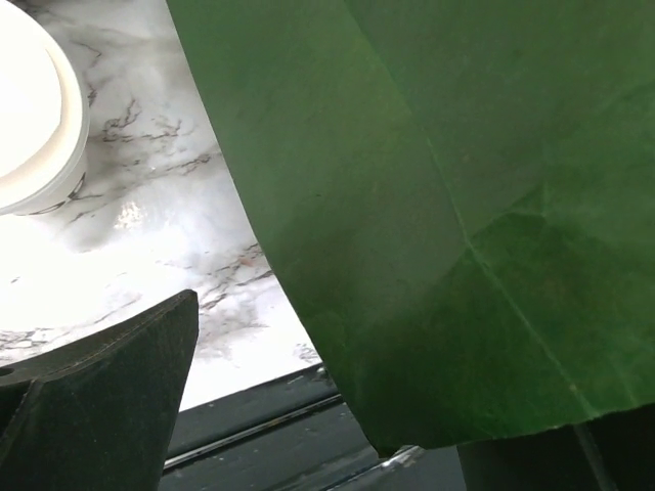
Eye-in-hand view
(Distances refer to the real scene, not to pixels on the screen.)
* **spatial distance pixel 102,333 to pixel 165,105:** 227 millimeters
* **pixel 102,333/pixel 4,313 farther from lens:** pixel 4,313
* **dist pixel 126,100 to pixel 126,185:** 59 millimeters
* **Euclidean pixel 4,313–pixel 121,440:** 208 millimeters
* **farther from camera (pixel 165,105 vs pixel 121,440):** pixel 165,105
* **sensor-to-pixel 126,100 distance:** 273 millimeters
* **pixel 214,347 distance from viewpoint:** 288 millimeters
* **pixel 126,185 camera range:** 270 millimeters
